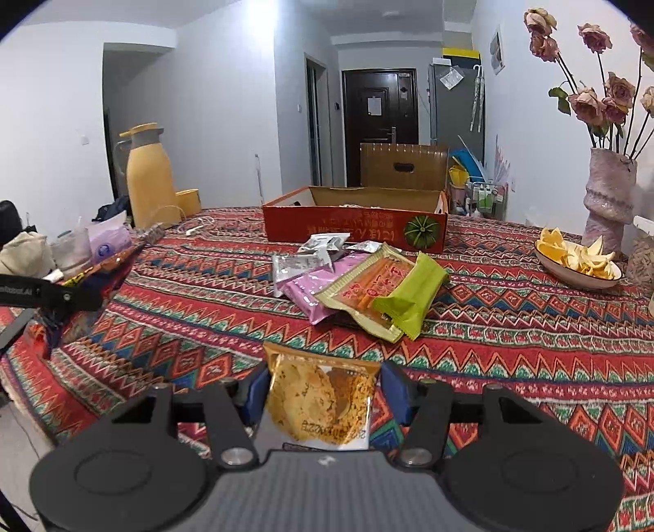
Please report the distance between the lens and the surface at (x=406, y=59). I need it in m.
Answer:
about 3.56 meters
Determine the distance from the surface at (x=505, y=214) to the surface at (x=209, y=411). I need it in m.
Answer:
about 2.22 meters
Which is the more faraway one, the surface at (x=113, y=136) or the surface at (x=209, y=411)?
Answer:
the surface at (x=113, y=136)
